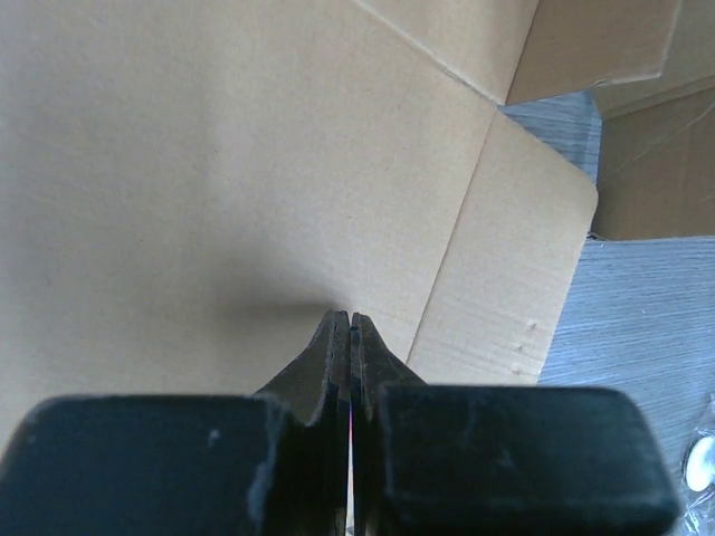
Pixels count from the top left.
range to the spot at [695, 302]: 26 centimetres
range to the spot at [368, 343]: 11 centimetres
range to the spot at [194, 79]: 13 centimetres
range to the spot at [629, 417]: 3 centimetres
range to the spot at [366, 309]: 16 centimetres
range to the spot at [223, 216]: 14 centimetres
